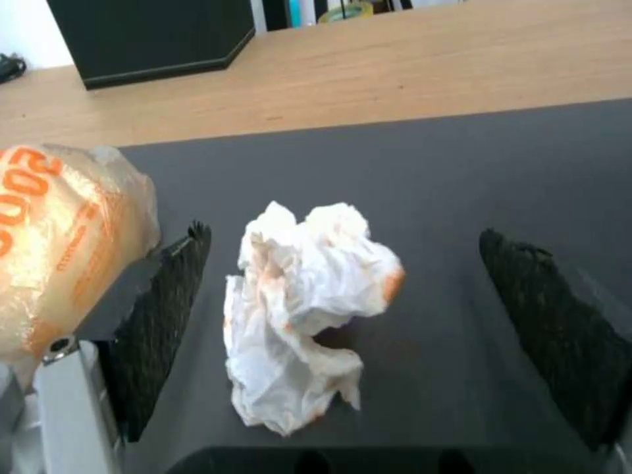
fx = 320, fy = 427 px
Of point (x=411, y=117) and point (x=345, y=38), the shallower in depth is point (x=411, y=117).
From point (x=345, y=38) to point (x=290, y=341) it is 328 mm.
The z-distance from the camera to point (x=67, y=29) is 390 mm.
